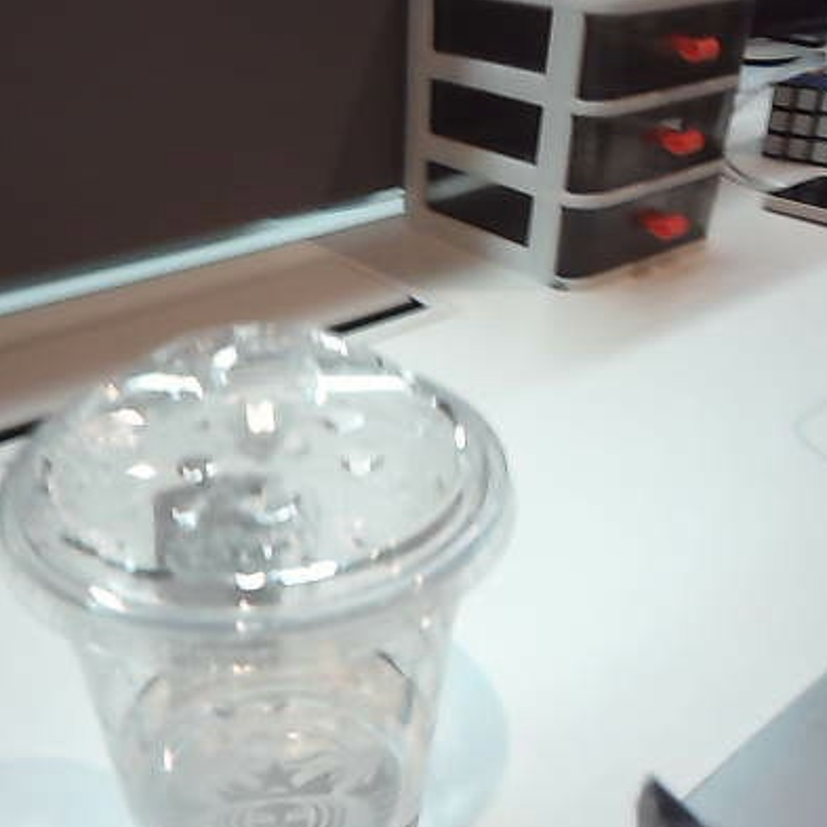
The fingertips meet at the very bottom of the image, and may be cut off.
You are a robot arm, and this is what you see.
- approach-axis distance from the gripper tips to the cup seen at [253, 527]: 0.069 m
- sideways offset of the cup seen at [253, 527] from fingertips: 0.008 m left
